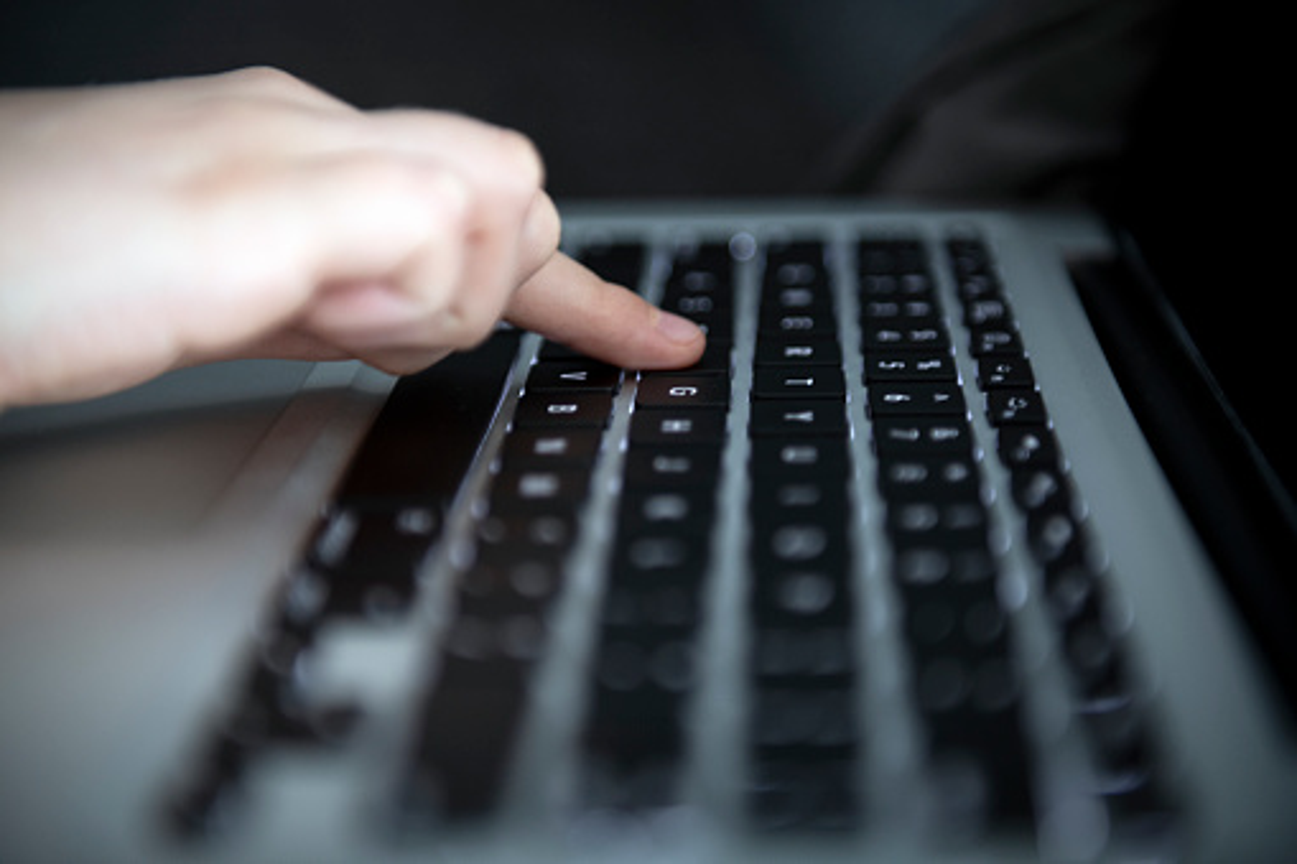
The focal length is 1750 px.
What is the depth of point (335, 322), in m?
0.25
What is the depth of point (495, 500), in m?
0.26
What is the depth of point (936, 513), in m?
0.25
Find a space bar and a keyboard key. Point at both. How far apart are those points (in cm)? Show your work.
Space bar: at (431, 432), depth ~ 27.5 cm
Keyboard key: at (564, 411), depth ~ 28.0 cm
Gap across the image ~ 2.1 cm
Depth gap = 28.0 - 27.5 = 0.5 cm
Total distance = sqrt(gap across the image**2 + depth gap**2) = sqrt(2.1**2 + 0.5**2) = 2.2 cm
